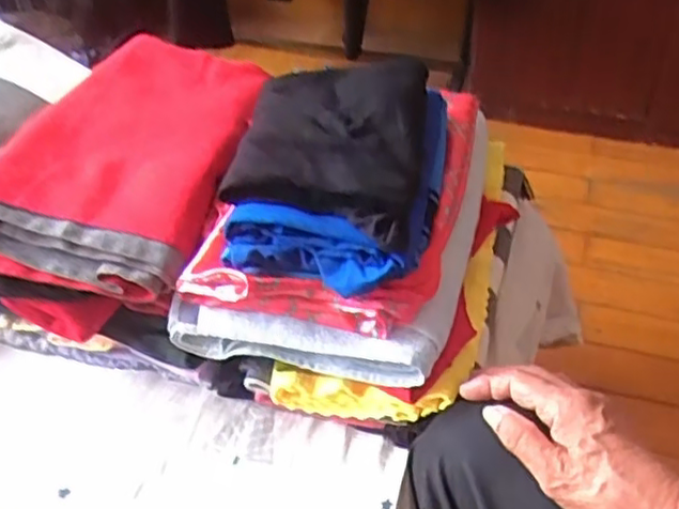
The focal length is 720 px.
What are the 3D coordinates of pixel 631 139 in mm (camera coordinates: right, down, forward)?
(663, -261, 1634)

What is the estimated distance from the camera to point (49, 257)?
57.4cm

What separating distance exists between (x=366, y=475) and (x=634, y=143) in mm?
1263

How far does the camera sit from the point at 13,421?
0.603 metres

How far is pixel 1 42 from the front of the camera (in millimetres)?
867

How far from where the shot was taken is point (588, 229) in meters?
1.395

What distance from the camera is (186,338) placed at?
58.0 cm

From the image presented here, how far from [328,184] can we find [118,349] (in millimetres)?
260

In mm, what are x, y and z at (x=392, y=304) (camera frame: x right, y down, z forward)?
(39, 36, 519)

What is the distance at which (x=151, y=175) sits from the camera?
620 millimetres

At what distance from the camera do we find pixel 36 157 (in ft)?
2.043

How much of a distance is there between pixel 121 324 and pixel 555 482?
0.367 metres

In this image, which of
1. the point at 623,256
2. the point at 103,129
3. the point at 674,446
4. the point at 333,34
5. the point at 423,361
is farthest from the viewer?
the point at 333,34

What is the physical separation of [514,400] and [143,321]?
31.2 centimetres

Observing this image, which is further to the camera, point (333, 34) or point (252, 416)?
point (333, 34)

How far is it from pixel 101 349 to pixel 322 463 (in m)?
0.224

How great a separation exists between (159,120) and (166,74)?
0.083m

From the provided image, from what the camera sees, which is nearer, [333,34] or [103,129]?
[103,129]

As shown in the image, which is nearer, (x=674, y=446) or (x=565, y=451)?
(x=565, y=451)

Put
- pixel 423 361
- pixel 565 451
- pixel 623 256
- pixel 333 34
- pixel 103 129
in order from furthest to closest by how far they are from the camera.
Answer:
pixel 333 34 → pixel 623 256 → pixel 103 129 → pixel 423 361 → pixel 565 451

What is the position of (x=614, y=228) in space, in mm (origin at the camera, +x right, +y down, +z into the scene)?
(539, -51, 1410)

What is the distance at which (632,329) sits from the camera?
120.8 centimetres

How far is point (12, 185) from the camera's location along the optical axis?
59.6 cm
